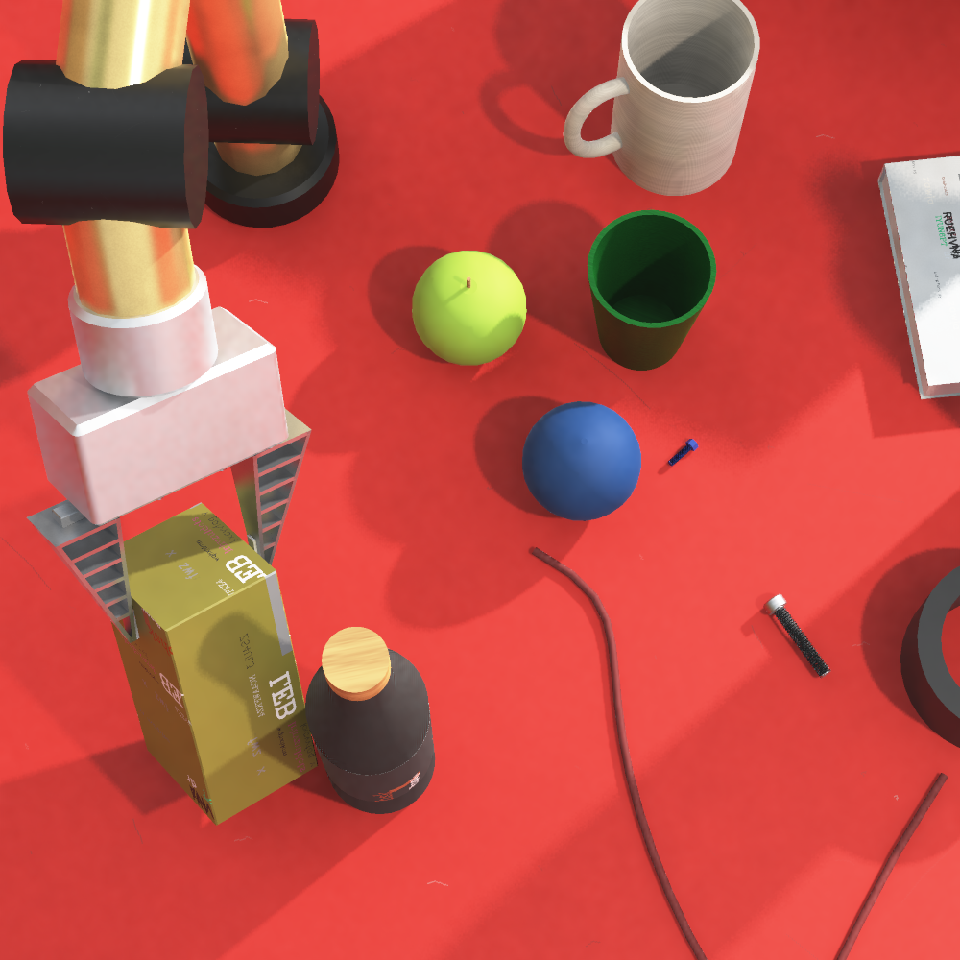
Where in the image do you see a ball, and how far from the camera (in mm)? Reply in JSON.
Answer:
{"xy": [581, 461], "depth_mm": 1125}

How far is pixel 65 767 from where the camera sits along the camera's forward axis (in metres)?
1.138

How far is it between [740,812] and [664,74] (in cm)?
44.6

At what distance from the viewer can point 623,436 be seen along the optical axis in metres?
1.137

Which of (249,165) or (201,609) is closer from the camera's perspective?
(201,609)

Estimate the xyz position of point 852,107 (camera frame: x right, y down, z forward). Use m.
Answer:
(0.227, -0.228, 1.267)

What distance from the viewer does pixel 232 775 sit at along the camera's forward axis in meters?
1.056

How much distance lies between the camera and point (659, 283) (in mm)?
1207

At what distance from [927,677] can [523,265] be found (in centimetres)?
34.1

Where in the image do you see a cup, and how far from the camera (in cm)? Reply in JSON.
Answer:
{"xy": [648, 285], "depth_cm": 121.3}

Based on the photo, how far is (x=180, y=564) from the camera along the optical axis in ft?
3.348

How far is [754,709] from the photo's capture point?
114.7cm

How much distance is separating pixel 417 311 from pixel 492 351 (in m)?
0.048

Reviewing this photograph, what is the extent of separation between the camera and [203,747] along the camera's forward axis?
1.034 meters

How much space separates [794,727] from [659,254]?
27.6 centimetres

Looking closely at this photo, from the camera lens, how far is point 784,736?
1143mm

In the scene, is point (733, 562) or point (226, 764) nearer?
point (226, 764)

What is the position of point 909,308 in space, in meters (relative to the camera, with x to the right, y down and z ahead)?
(0.252, -0.100, 1.216)

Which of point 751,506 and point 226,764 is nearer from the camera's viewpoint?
point 226,764
